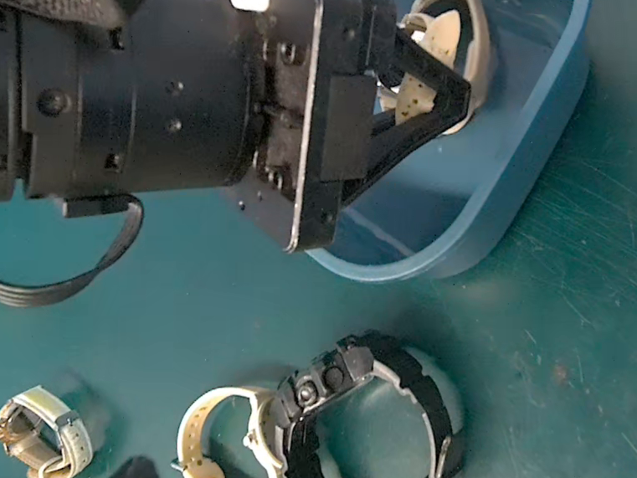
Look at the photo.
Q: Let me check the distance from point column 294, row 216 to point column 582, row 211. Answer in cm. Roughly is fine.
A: 15
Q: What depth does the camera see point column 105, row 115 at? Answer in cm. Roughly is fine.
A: 13
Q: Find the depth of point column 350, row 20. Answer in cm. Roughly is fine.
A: 14
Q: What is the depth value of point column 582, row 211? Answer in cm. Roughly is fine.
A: 24
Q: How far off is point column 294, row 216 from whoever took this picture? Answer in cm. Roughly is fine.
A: 15
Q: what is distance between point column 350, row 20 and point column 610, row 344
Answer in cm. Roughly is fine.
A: 17
